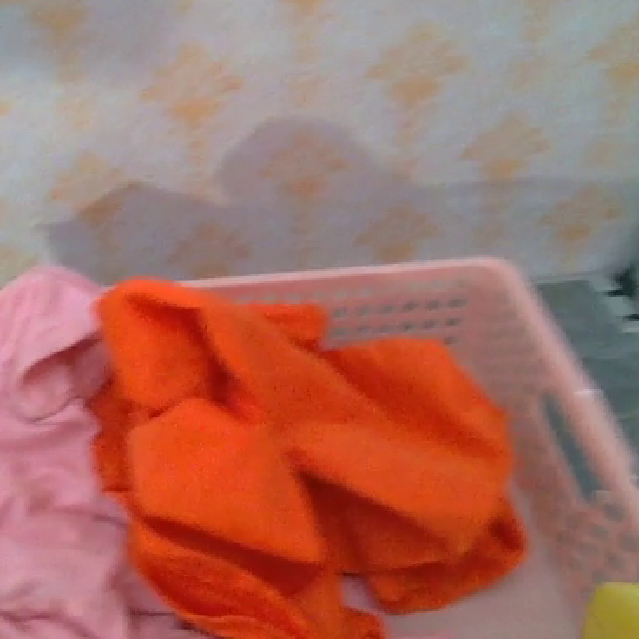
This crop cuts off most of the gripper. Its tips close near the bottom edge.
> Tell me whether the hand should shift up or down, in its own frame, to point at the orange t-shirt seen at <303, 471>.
down
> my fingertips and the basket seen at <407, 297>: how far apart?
340 mm
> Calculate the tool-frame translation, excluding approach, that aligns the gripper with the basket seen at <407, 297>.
right 101 mm / down 73 mm
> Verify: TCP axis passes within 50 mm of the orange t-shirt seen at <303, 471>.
no
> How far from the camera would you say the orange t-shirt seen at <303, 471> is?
316 mm
